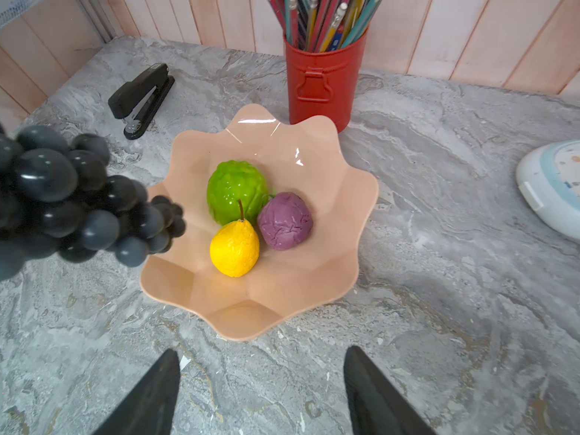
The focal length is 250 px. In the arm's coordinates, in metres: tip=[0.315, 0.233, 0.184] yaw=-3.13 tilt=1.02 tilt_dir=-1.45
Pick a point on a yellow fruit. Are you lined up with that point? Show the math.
Yellow fruit: at (235, 249)
Spot straight below the gripper: (287, 371)
Gap right in the picture ≈ -0.041 m
Gap up in the picture ≈ 0.096 m
Picture right, in the arm's axes = (cos(yaw), sin(yaw)) = (cos(-3.13), sin(-3.13)) = (-1.000, -0.012)
Picture up, in the arm's axes = (-sin(yaw), cos(yaw)) = (0.012, -1.000)
Move = gap right × picture right + gap up × picture up = -0.041 × (-1.000, -0.012) + 0.096 × (0.012, -1.000) = (0.042, -0.096) m
Goal = tip + move = (0.315, 0.233) + (0.042, -0.096) = (0.357, 0.137) m
Length of the move = √(0.042² + (-0.096)²) = 0.105 m
Lined up (within 0.02 m)? 0.105 ≥ 0.02, so no
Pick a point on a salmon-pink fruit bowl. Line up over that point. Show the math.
Salmon-pink fruit bowl: at (344, 185)
Spot straight below the gripper: (287, 371)
Gap right in the picture ≈ 0.075 m
Gap up in the picture ≈ 0.159 m
Picture right, in the arm's axes = (cos(yaw), sin(yaw)) = (cos(-3.13), sin(-3.13)) = (-1.000, -0.012)
Picture up, in the arm's axes = (-sin(yaw), cos(yaw)) = (0.012, -1.000)
Move = gap right × picture right + gap up × picture up = 0.075 × (-1.000, -0.012) + 0.159 × (0.012, -1.000) = (-0.073, -0.160) m
Goal = tip + move = (0.315, 0.233) + (-0.073, -0.160) = (0.242, 0.073) m
Length of the move = √((-0.073)² + (-0.160)²) = 0.176 m
Lined up to begin with (within 0.02 m)? 0.176 ≥ 0.02, so no
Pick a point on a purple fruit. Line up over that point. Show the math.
Purple fruit: at (285, 220)
Spot straight below the gripper: (287, 371)
Gap right in the picture ≈ 0.010 m
Gap up in the picture ≈ 0.120 m
Picture right, in the arm's axes = (cos(yaw), sin(yaw)) = (cos(-3.13), sin(-3.13)) = (-1.000, -0.012)
Picture up, in the arm's axes = (-sin(yaw), cos(yaw)) = (0.012, -1.000)
Move = gap right × picture right + gap up × picture up = 0.010 × (-1.000, -0.012) + 0.120 × (0.012, -1.000) = (-0.009, -0.120) m
Goal = tip + move = (0.315, 0.233) + (-0.009, -0.120) = (0.306, 0.113) m
Length of the move = √((-0.009)² + (-0.120)²) = 0.120 m
Lined up to begin with (within 0.02 m)? 0.120 ≥ 0.02, so no
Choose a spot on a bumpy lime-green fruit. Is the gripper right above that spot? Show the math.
Bumpy lime-green fruit: at (238, 191)
Spot straight below the gripper: (287, 371)
Gap right in the picture ≈ -0.035 m
Gap up in the picture ≈ 0.149 m
Picture right, in the arm's axes = (cos(yaw), sin(yaw)) = (cos(-3.13), sin(-3.13)) = (-1.000, -0.012)
Picture up, in the arm's axes = (-sin(yaw), cos(yaw)) = (0.012, -1.000)
Move = gap right × picture right + gap up × picture up = -0.035 × (-1.000, -0.012) + 0.149 × (0.012, -1.000) = (0.037, -0.149) m
Goal = tip + move = (0.315, 0.233) + (0.037, -0.149) = (0.352, 0.084) m
Length of the move = √(0.037² + (-0.149)²) = 0.154 m
Lined up (within 0.02 m)? 0.154 ≥ 0.02, so no
